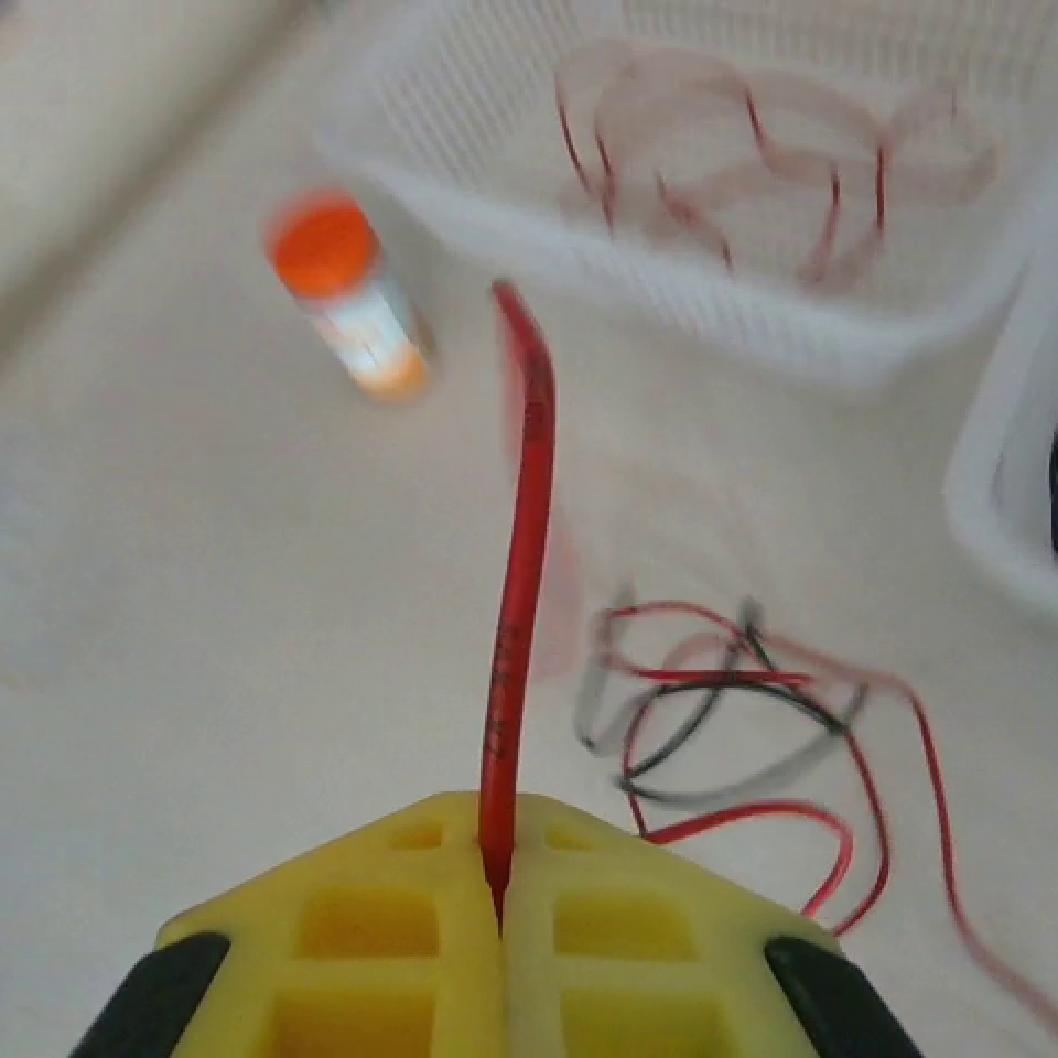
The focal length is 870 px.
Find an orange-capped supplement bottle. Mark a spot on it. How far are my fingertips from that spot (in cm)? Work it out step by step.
Where the fingertips would meet: at (497, 838), depth ≈ 9.4 cm
Orange-capped supplement bottle: at (325, 252), depth ≈ 40.7 cm
Forward = object depth - fingertip depth = 40.7 - 9.4 = 31.3 cm
Right of the fingertips ≈ -7.7 cm
Down from the fingertips ≈ -16.4 cm
Distance = √(forward² + right² + down²) = √(31.3² + (-7.7)² + (-16.4)²) = 36.2 cm
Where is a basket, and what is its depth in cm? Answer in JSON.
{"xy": [441, 120], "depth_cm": 50.5}
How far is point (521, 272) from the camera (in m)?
0.492
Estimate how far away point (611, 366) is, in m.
0.465
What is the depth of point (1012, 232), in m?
0.314
